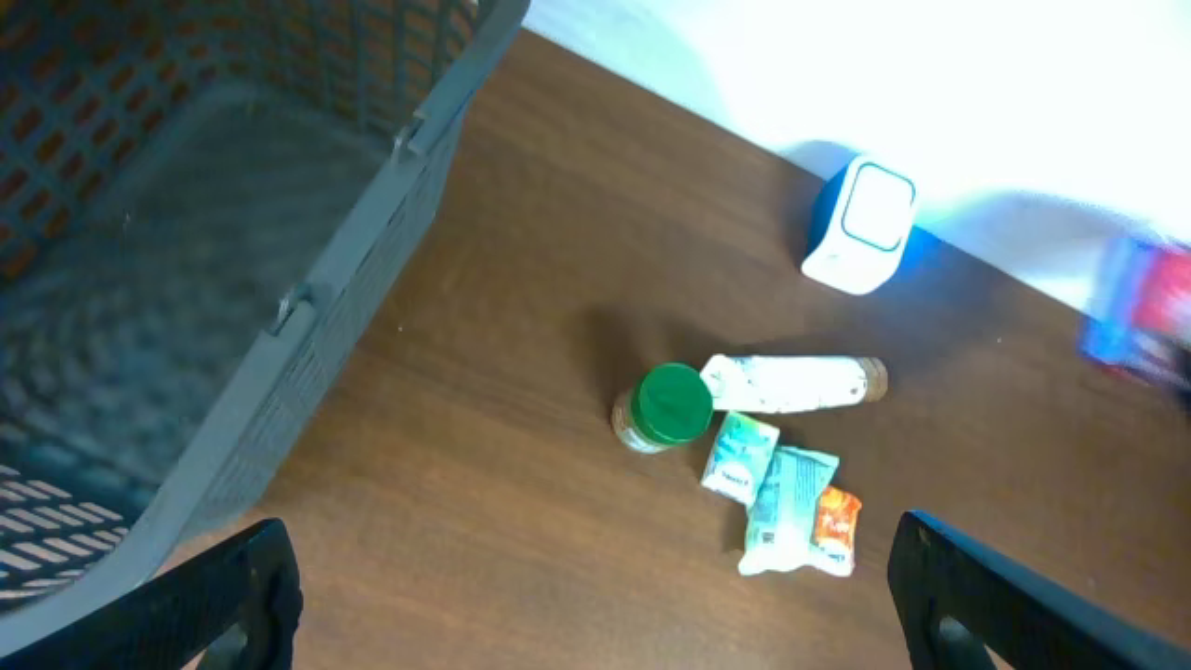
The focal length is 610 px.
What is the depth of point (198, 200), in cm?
52.4
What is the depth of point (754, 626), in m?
0.55
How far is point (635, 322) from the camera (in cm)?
61.1
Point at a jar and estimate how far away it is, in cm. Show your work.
Position in the image: (663, 408)
Endpoints: (620, 437), (704, 385)
Size in pixels = √((704 − 620)² + (437 − 385)²) = 99 px
Actual size ≈ 8.9 cm
Depth = focal length × actual size ÷ size in pixels = 610 × 8.9 ÷ 99 = 54.8 cm
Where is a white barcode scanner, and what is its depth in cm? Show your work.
Position in the image: (866, 201)
Endpoints: (839, 287), (880, 164)
Size in pixels = √((880 − 839)² + (287 − 164)²) = 130 px
Actual size ≈ 13.8 cm
Depth = focal length × actual size ÷ size in pixels = 610 × 13.8 ÷ 130 = 64.8 cm
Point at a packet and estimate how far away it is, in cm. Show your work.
Position in the image: (801, 473)
Endpoints: (770, 570), (804, 450)
Size in pixels = √((804 − 770)² + (570 − 450)²) = 125 px
Actual size ≈ 11.3 cm
Depth = focal length × actual size ÷ size in pixels = 610 × 11.3 ÷ 125 = 55.1 cm
